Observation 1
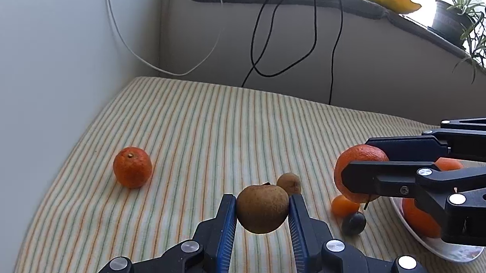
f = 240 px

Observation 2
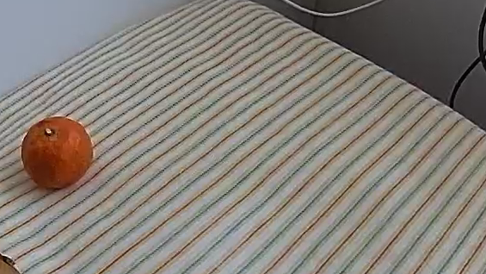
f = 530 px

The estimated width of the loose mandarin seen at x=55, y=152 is 3.9 centimeters.
